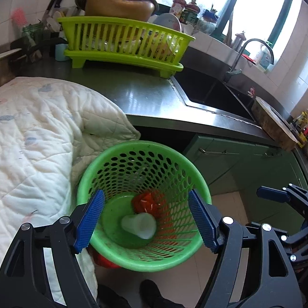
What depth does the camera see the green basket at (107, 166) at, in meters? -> 0.305 m
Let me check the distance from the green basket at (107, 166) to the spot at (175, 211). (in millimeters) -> 228 mm
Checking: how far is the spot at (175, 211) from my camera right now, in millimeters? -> 389 mm
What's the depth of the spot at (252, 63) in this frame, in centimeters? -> 69.5 cm
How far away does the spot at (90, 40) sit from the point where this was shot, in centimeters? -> 29.1 cm
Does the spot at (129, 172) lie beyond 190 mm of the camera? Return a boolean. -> true
